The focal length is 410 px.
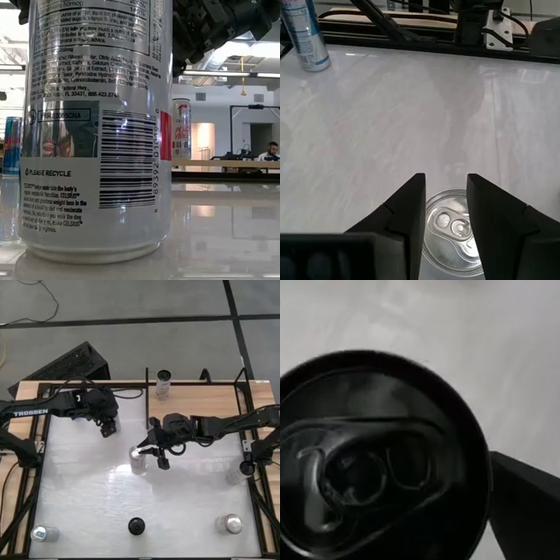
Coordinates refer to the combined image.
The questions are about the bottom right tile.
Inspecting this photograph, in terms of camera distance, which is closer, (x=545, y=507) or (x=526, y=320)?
(x=545, y=507)

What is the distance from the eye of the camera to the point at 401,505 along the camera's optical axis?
0.10 meters

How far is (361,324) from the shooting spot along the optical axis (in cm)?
25.2

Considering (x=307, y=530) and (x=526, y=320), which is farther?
(x=526, y=320)

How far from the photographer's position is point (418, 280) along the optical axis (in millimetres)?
258

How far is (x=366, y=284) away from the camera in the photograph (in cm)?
25.5

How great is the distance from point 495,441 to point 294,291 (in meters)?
0.15

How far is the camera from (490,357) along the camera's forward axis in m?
0.26

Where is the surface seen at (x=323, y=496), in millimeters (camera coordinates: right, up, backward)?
(-24, -19, -98)

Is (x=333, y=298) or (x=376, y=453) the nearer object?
(x=376, y=453)

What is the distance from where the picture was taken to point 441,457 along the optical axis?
10.9 cm

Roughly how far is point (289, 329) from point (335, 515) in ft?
0.59

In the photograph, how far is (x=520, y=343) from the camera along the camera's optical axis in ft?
0.85

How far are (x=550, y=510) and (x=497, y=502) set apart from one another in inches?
0.73

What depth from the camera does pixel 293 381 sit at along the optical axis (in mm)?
106

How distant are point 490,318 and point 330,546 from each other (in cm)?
19.7

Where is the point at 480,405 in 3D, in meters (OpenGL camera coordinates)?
(0.034, 0.009, -0.254)
